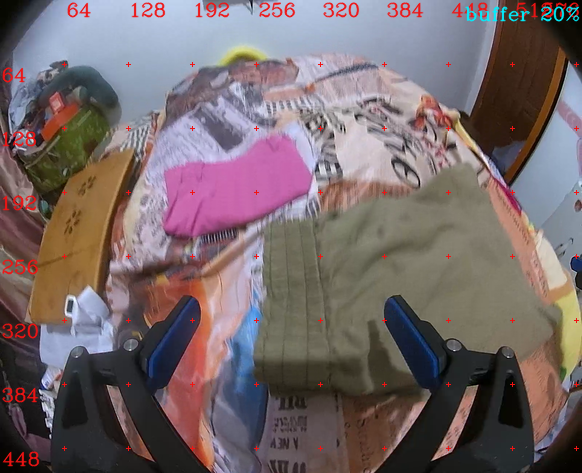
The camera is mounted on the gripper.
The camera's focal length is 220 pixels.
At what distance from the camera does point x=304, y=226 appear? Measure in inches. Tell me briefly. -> From the lens, point x=304, y=226 is about 10in away.
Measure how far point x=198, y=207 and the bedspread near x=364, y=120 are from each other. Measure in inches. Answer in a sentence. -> Point x=198, y=207 and the bedspread near x=364, y=120 sit about 13in from each other.
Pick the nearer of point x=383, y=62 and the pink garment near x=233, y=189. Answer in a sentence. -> Comparing point x=383, y=62 and the pink garment near x=233, y=189, the smaller distance from the camera belongs to the pink garment near x=233, y=189.
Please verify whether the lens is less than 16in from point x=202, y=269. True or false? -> true
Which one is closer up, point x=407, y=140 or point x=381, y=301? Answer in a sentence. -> Comparing point x=407, y=140 with point x=381, y=301, the nearer to the camera is point x=381, y=301.
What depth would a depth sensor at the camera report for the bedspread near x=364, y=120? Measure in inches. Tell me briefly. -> The depth of the bedspread near x=364, y=120 is 14in.
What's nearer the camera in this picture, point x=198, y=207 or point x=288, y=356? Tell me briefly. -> Depth-wise, of point x=198, y=207 and point x=288, y=356, the nearer is point x=288, y=356.
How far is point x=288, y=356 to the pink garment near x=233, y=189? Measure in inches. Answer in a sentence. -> Measured in 3D, the distance from point x=288, y=356 to the pink garment near x=233, y=189 is 11in.
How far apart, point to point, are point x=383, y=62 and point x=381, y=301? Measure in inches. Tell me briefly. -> Between point x=383, y=62 and point x=381, y=301, the distance is 69in.
